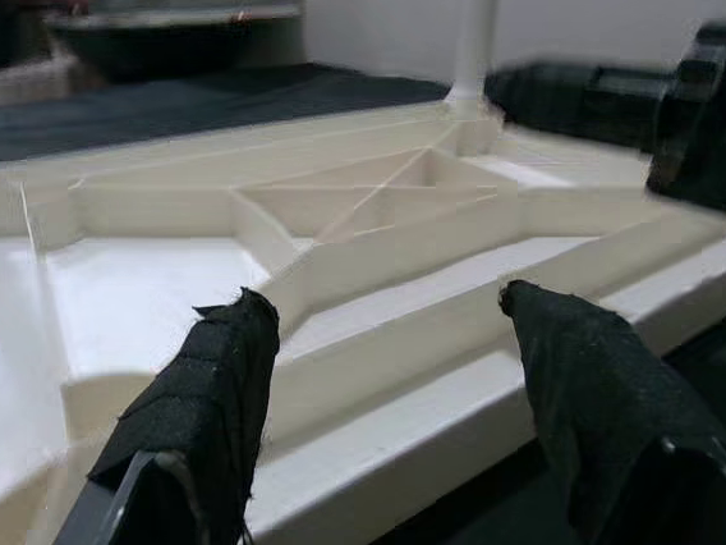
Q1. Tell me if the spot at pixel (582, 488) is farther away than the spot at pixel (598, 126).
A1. No.

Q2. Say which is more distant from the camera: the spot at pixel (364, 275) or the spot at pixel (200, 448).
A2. The spot at pixel (364, 275).

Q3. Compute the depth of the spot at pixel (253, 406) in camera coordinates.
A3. 8.5 cm.

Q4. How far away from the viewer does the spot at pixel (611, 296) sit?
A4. 24.1 cm.

